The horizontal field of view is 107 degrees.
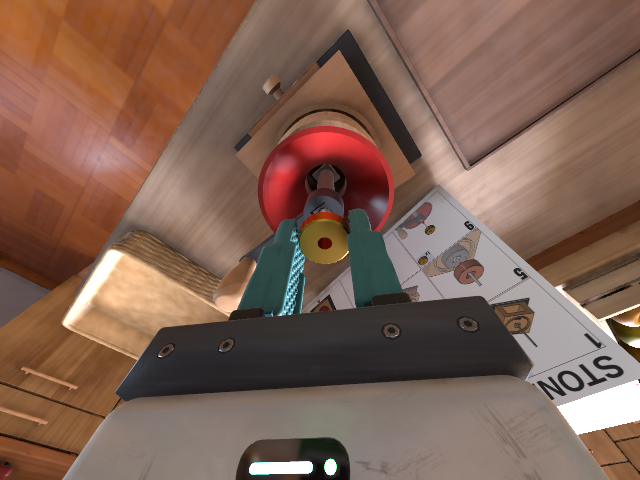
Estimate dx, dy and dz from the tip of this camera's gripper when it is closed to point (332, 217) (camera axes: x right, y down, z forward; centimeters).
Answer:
(0.4, -0.9, -1.6)

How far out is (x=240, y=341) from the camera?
0.209 feet

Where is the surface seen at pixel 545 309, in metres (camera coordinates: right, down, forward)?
(0.264, 0.081, 0.278)

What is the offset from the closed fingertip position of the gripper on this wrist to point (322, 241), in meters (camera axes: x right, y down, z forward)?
(-0.002, 0.005, -0.002)

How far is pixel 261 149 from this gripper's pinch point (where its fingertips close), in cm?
18.7

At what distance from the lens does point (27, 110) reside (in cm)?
108.8

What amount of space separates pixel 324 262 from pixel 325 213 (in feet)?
0.103

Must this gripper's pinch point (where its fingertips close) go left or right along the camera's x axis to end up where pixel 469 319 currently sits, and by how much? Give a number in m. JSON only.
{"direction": "right", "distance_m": 0.032}

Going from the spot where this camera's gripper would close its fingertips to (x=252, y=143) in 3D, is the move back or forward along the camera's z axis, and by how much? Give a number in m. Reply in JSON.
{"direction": "forward", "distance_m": 0.131}

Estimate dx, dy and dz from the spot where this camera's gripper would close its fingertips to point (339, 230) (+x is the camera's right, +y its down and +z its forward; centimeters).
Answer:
(0.8, -0.1, -1.6)

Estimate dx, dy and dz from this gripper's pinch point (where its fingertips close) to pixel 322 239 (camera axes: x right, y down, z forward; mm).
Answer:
(-2, 4, 0)

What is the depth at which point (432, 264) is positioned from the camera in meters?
0.377

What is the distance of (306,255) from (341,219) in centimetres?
3.1

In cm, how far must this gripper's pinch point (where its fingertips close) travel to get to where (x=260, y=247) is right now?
8.1

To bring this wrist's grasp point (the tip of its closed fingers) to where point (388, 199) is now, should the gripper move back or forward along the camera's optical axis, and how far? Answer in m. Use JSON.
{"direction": "forward", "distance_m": 0.041}

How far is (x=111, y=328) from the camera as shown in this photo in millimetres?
580

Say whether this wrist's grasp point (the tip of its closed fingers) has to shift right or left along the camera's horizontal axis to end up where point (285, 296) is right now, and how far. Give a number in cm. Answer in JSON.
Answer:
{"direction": "left", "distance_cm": 1.7}

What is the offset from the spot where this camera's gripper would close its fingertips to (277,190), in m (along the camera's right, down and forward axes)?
(-0.040, -0.039, 0.053)

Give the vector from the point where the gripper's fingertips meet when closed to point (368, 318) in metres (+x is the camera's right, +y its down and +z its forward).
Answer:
(0.009, 0.025, -0.091)

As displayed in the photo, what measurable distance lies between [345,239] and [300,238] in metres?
0.027
